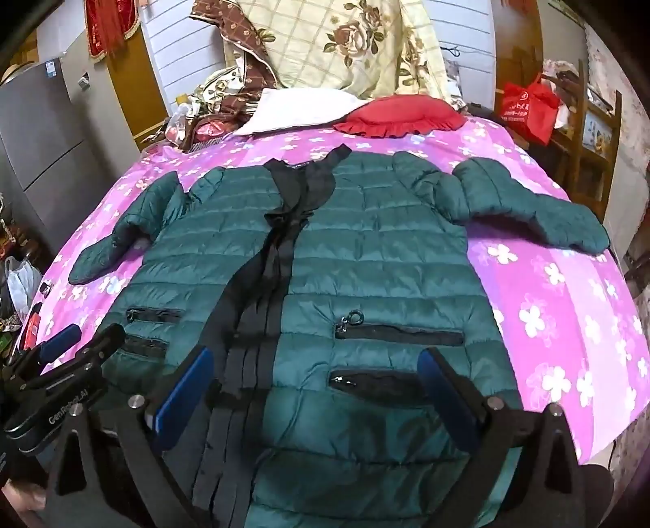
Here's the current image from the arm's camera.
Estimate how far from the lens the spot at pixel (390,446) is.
Estimated at 5.2 inches.
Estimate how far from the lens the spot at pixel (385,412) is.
Estimated at 5.9 inches.
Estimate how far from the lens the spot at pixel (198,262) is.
Estimated at 11.2 inches.
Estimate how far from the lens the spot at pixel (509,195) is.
Estimated at 8.9 inches.
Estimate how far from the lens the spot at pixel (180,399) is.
Estimated at 2.9 inches.
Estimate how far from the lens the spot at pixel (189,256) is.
Estimated at 11.6 inches.
